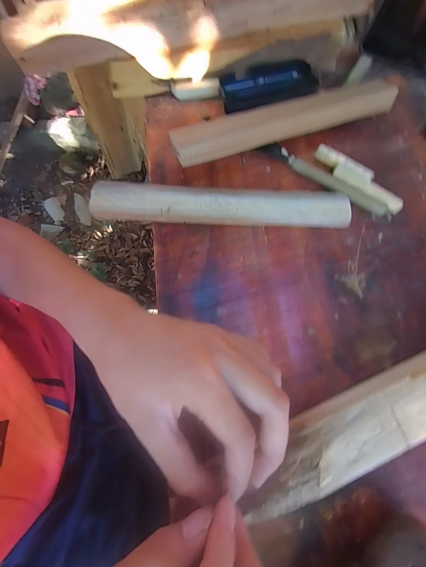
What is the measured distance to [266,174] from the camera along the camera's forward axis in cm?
28.0

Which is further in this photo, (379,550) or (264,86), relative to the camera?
(264,86)

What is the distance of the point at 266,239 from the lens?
0.257m

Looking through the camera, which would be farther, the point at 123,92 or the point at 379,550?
the point at 123,92

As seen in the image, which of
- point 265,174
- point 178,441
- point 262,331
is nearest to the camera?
point 178,441

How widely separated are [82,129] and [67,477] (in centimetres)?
142.1

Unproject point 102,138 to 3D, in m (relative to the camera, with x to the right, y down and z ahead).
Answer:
(-0.484, -0.641, 1.087)

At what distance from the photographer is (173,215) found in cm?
25.2

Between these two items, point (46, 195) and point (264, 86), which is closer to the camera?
point (264, 86)

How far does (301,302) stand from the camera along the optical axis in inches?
9.49

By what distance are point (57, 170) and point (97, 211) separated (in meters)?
1.378

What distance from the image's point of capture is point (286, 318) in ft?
0.779

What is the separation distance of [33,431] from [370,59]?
622mm

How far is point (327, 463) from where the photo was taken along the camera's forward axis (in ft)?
0.586

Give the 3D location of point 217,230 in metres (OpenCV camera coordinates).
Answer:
(0.004, -0.054, 0.259)

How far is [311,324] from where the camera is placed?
9.26 inches

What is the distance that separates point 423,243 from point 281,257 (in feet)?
0.463

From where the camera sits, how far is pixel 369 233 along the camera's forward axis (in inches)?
10.22

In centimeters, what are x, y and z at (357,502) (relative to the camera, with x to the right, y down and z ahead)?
(10.5, 15.9, 19.9)

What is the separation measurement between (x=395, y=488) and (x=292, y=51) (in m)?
0.442

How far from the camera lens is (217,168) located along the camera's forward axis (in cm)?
26.9

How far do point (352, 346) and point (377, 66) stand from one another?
36.5 centimetres

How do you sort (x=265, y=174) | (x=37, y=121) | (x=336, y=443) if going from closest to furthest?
(x=336, y=443) → (x=265, y=174) → (x=37, y=121)
